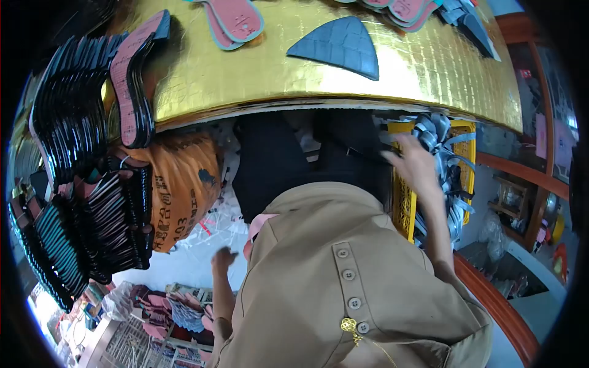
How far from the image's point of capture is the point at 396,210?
0.576 metres

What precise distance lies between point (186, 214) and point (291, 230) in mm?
440

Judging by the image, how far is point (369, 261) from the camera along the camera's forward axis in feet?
0.551

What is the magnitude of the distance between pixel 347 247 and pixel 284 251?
0.240 ft

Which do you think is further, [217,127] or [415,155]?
[217,127]

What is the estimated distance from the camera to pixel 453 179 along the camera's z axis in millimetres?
497

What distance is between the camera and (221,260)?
50.8cm

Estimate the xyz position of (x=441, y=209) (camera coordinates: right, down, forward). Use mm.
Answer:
(259, 36, 261)

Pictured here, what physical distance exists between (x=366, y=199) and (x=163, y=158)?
1.762 feet

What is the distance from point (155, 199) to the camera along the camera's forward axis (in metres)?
0.438

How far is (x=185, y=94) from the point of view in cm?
22.8

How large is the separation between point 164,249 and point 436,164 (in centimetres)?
96.5

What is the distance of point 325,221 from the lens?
260 mm

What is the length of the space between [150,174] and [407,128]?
691 millimetres

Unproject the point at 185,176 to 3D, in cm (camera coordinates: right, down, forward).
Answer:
(-34.5, -4.2, 52.5)

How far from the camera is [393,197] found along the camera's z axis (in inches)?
22.45

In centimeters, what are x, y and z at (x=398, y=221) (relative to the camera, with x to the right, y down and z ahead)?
(35.6, 11.2, 58.0)

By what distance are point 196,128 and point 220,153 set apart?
0.687 feet

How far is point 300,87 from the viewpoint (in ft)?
0.773
